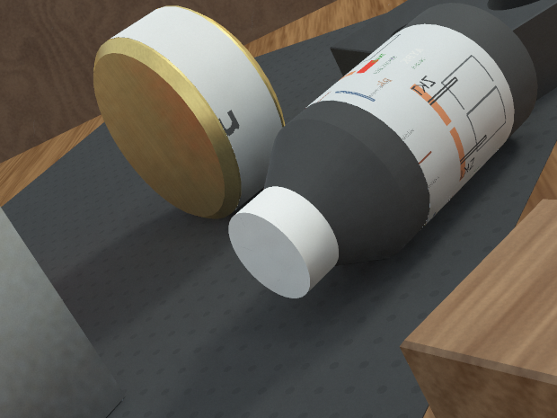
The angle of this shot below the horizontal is 21 deg.
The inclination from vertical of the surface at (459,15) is 63 deg.
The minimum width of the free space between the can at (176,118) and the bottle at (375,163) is 41 mm.
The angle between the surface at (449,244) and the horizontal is 0 deg.
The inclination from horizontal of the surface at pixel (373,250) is 51 deg.
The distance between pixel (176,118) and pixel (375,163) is 111 mm.
